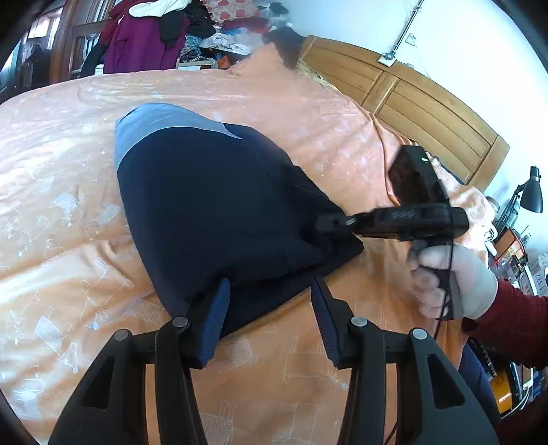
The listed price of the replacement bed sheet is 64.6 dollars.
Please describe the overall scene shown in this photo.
The photo shows a bedroom in which a dark garment lies spread on a bed with a peach-coloured patterned sheet. A person in a dark red sleeve holds a black gripper device at the right, and dark gripper fingers are visible along the lower edge. Clothes and other fabrics are piled in the background.
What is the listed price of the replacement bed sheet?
64.6 dollars
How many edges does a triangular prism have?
Nine edges
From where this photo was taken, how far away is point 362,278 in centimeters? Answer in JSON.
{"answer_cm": 24.9}
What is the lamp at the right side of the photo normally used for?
It is normally used to light up a nearby area.
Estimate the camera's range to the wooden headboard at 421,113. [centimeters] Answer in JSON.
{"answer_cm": 76.1}
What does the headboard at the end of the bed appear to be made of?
Wood
